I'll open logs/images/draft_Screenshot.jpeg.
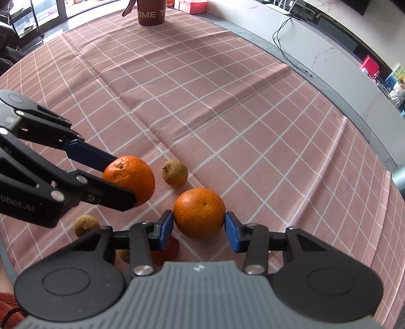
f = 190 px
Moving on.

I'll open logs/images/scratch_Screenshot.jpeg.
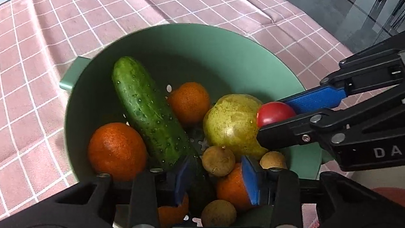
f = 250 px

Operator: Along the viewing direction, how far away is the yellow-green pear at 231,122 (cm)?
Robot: 20.3 cm
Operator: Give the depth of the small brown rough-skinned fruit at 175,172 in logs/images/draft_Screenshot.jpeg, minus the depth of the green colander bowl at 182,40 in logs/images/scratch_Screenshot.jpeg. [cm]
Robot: -5.6 cm
